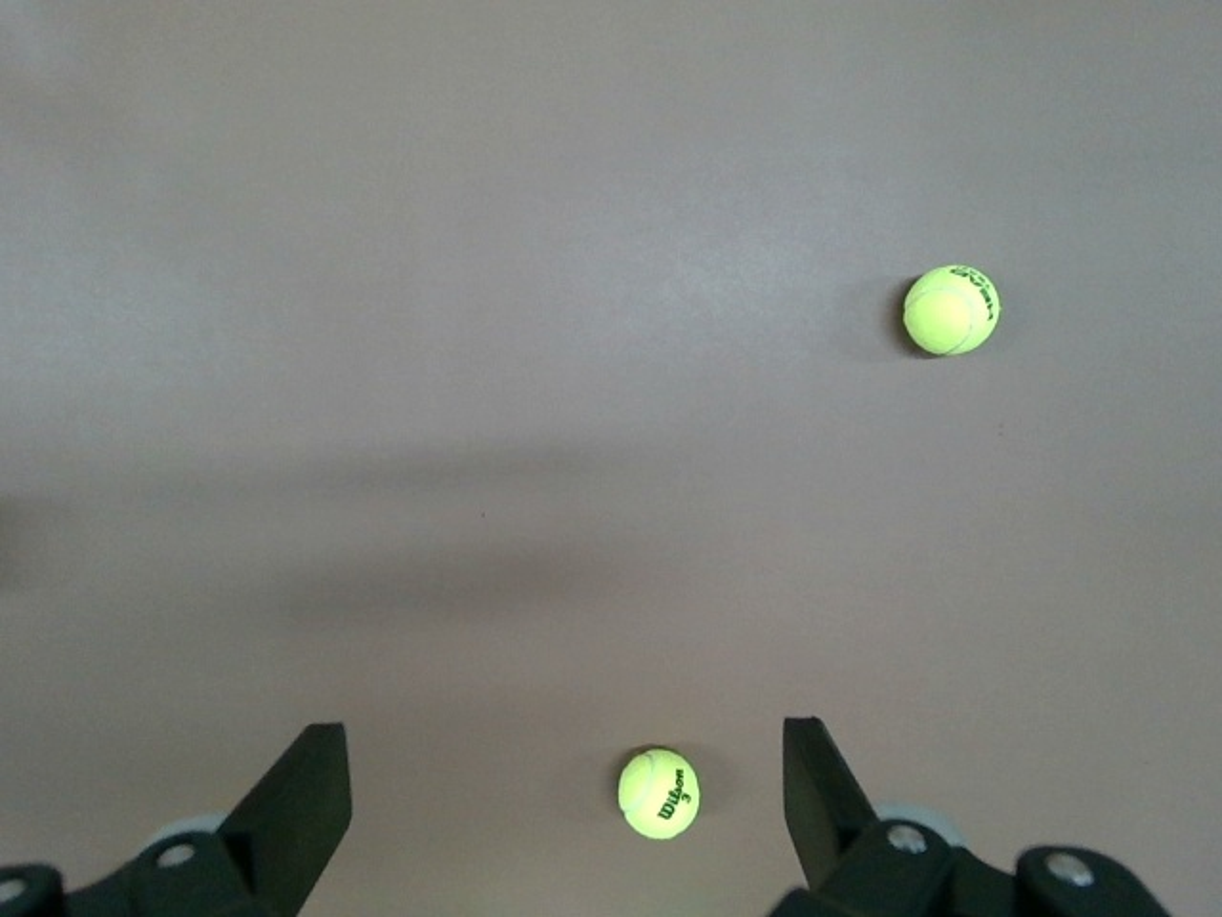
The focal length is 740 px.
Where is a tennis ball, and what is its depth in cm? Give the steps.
Location: (659, 791)
Opposite edges: (639, 754), (679, 832)
Apparent span = sqrt((679 - 639)^2 + (832 - 754)^2) = 88 px
Physical span ≈ 6.7 cm
Depth = focal length * physical span / apparent span = 740 * 6.7 / 88 = 56.3 cm
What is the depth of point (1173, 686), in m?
0.634
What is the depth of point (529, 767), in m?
0.650
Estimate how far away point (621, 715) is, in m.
0.642
